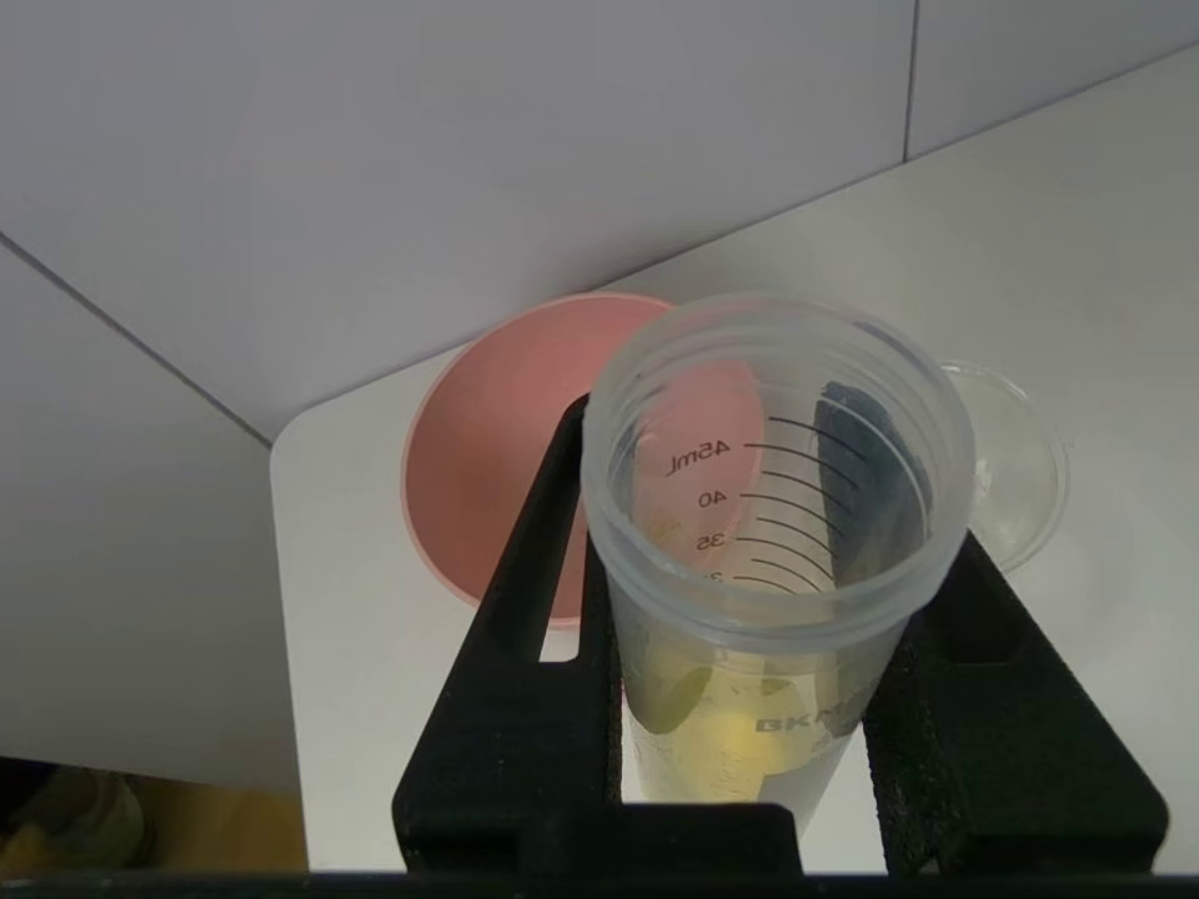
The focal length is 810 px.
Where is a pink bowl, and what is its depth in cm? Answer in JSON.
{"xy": [502, 395], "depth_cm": 37.6}
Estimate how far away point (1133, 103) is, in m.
0.444
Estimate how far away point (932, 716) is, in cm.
7.3
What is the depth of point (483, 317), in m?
0.445
